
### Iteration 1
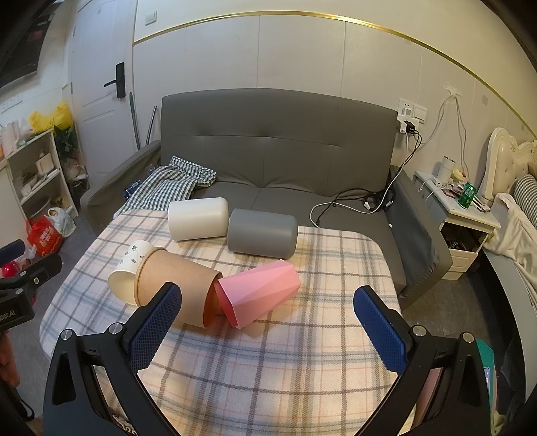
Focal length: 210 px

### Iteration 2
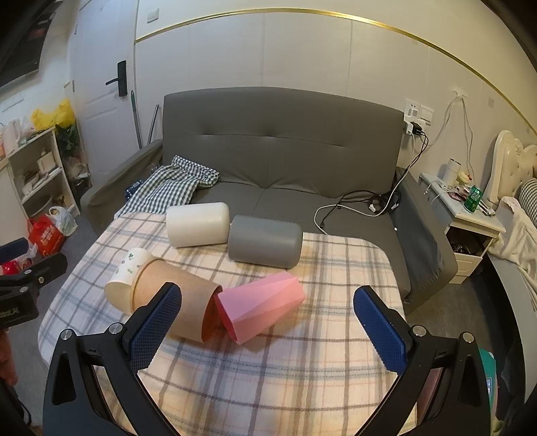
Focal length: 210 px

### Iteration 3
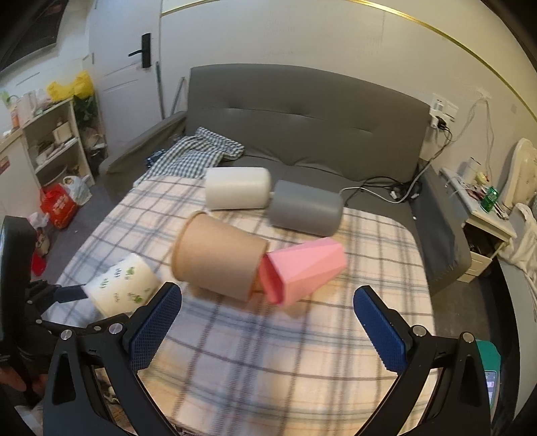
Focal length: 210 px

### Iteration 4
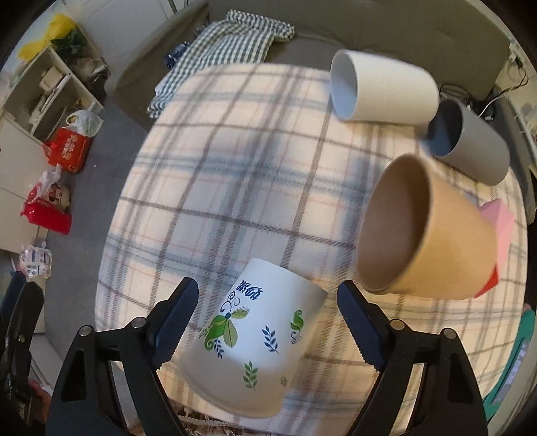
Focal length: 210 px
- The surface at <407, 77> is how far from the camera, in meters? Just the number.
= 0.117
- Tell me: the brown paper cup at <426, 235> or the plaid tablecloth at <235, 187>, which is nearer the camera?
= brown paper cup
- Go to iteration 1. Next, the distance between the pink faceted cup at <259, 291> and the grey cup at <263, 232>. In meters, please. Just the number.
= 0.103
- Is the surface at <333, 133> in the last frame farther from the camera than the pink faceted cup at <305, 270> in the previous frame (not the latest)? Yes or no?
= No
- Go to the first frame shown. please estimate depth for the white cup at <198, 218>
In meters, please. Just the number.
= 0.329
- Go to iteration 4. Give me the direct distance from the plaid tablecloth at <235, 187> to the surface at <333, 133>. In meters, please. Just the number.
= 0.107
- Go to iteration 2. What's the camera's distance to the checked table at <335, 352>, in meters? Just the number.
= 0.213
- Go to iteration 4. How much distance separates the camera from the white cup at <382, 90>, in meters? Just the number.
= 0.125
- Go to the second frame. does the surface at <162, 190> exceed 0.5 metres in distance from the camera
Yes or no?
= Yes
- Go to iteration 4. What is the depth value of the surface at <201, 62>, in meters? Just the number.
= 0.452
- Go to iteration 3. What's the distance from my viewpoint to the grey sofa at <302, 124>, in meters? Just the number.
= 0.812
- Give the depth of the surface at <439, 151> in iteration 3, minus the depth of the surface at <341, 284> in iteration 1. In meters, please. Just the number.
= 0.358
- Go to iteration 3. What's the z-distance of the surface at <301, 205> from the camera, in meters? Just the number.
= 0.287
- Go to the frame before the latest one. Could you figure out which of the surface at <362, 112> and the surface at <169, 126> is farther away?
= surface at <169, 126>
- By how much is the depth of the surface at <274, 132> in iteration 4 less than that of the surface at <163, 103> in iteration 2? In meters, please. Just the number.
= 0.737
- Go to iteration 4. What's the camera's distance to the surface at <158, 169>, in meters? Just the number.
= 0.182
